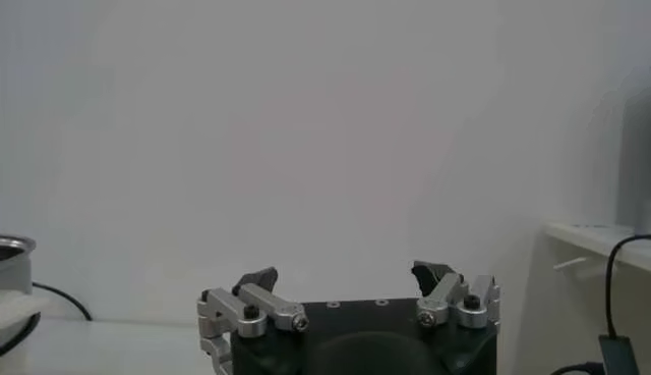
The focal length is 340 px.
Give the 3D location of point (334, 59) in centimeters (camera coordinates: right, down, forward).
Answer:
(1.0, -23.1, 57.8)

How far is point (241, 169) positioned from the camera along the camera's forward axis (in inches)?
23.87

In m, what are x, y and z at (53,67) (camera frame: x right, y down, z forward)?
(-0.504, -0.230, 0.607)

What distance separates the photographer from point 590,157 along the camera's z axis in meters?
0.570

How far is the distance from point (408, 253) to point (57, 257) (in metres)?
0.670

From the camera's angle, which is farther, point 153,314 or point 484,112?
point 153,314

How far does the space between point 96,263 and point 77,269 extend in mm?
40

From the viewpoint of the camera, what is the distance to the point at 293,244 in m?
0.615

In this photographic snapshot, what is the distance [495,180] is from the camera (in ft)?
1.909

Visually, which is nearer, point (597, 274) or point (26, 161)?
point (597, 274)

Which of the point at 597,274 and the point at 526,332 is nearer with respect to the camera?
the point at 597,274

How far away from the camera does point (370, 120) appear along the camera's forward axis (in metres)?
0.585

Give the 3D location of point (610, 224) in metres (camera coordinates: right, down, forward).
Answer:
(0.489, 0.053, 0.574)

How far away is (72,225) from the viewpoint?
634 mm

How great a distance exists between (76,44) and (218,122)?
29.6cm

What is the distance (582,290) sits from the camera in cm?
52.9

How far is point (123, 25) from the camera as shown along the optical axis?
0.593 metres

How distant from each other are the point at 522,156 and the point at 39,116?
878 millimetres

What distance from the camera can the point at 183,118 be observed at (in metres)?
0.603

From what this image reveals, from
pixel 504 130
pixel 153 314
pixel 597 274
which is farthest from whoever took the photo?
pixel 153 314

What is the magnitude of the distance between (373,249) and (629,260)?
34.8 cm

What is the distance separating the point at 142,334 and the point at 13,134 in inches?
17.58

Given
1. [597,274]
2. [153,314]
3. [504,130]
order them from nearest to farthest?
[597,274] → [504,130] → [153,314]
